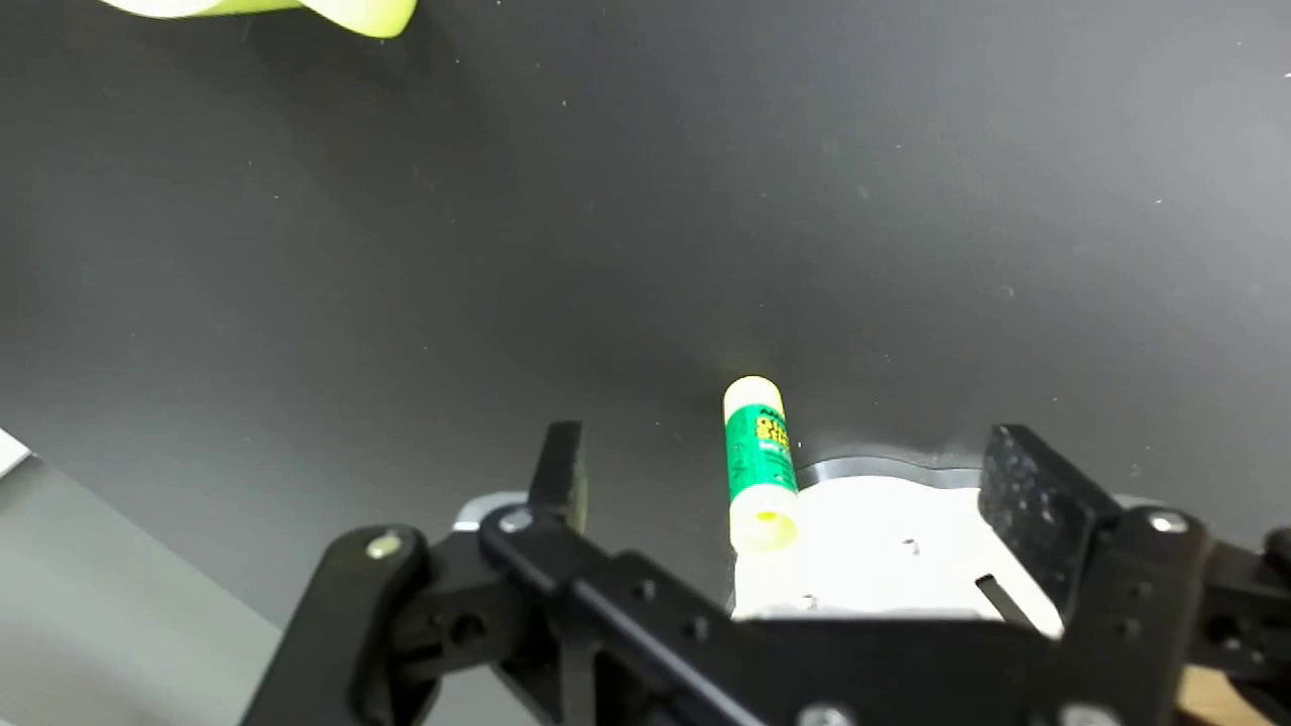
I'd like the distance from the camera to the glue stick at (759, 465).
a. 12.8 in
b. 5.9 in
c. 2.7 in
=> a.
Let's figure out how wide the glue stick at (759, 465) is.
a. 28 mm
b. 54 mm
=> a.
